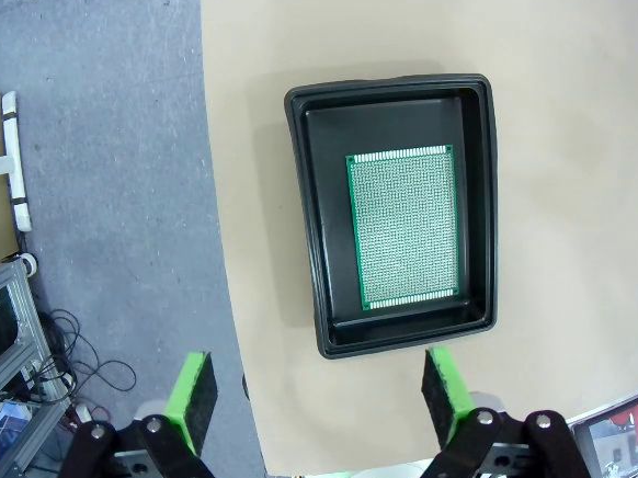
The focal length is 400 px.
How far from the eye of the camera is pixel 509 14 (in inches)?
9.79

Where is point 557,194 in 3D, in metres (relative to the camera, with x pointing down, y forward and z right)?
(-0.037, 0.291, 0.202)

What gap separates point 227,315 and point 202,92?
70.9 cm

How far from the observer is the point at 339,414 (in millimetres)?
338

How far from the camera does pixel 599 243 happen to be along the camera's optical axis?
30.6 cm

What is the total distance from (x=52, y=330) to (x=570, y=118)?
1.66 meters

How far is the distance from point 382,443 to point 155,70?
1.14 metres

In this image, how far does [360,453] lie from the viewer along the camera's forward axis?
354mm

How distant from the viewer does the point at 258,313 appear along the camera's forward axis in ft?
1.00

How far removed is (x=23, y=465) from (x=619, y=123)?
1577 mm

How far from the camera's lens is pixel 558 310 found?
1.058ft

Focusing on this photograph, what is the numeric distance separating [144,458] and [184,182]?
113.4cm

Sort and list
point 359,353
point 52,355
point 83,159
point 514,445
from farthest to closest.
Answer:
point 52,355
point 83,159
point 359,353
point 514,445

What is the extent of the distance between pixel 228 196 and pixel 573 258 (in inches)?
11.97

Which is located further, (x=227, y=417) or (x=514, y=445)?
(x=227, y=417)

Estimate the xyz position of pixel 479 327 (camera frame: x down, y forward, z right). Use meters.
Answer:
(0.069, 0.286, 0.126)

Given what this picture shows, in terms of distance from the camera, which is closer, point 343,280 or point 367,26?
point 367,26

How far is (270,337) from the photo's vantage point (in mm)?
311

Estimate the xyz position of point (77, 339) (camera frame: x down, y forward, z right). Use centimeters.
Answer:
(38.4, 127.2, -92.0)

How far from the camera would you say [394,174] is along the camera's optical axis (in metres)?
0.28

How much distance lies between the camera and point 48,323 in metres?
1.25

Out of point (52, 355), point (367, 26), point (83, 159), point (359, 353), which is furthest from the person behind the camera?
point (52, 355)

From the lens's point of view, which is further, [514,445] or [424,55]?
[424,55]
